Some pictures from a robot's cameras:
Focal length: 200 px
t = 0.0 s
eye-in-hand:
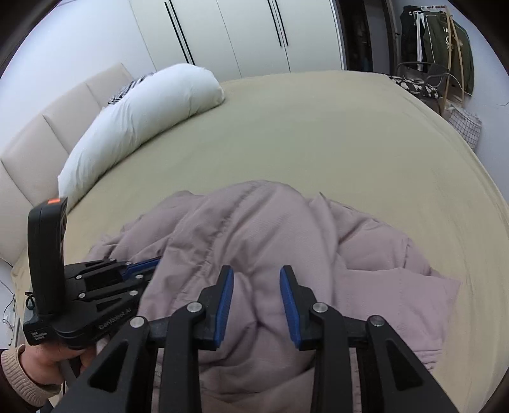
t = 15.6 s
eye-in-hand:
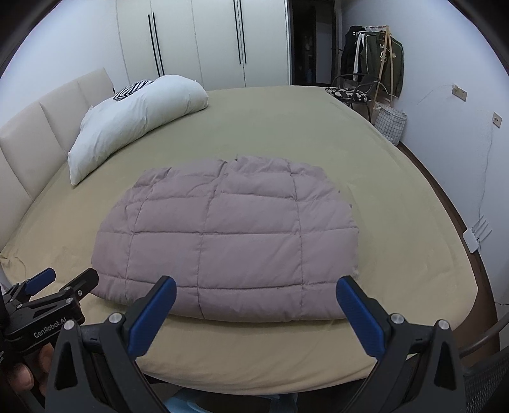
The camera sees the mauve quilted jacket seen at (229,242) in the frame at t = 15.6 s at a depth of 27.1 cm.
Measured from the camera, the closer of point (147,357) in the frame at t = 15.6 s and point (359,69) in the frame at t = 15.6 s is point (147,357) in the frame at t = 15.6 s.
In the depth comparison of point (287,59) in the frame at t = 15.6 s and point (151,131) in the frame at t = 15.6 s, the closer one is point (151,131) in the frame at t = 15.6 s.
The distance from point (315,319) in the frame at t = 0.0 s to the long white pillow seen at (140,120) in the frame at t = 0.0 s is 77.3 cm.
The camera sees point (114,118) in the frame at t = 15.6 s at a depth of 65.3 cm.
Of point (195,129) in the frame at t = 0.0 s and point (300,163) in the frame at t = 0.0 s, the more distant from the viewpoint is point (195,129) in the frame at t = 0.0 s.
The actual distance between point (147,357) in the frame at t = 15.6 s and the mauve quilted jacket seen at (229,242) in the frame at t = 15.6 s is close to 24.6 cm.
